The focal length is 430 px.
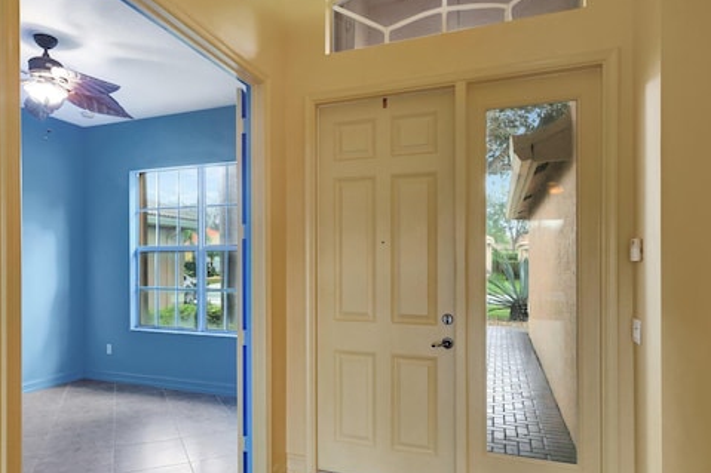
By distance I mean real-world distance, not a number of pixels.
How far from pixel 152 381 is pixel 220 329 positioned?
3.46 ft

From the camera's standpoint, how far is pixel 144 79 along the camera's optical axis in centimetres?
384

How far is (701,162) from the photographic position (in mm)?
1955

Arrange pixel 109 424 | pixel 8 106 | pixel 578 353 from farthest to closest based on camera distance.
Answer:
pixel 109 424
pixel 578 353
pixel 8 106

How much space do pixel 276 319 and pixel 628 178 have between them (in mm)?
2056

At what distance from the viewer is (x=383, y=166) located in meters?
2.73

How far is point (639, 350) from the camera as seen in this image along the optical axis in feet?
7.41

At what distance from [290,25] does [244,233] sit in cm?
142

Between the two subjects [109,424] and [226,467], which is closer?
[226,467]

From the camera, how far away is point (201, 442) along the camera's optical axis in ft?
10.4

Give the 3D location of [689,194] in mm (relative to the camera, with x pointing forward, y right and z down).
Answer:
(1954, 1362, -164)

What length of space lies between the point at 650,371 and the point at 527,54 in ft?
5.61

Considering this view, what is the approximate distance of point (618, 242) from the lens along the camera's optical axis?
92.4 inches

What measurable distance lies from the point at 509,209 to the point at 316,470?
2024mm

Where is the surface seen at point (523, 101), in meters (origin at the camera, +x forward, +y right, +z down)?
(2.57, 0.92, -0.75)

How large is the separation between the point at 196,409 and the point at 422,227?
2.86 m

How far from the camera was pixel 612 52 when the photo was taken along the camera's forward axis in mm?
2400

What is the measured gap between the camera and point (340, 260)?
9.12 ft

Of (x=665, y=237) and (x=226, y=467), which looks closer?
(x=665, y=237)

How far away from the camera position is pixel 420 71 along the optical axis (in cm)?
265

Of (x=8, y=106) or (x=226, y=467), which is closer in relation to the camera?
(x=8, y=106)

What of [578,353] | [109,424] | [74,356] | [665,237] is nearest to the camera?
[665,237]

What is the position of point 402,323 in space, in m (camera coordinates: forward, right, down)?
(2.65, 0.28, 0.54)
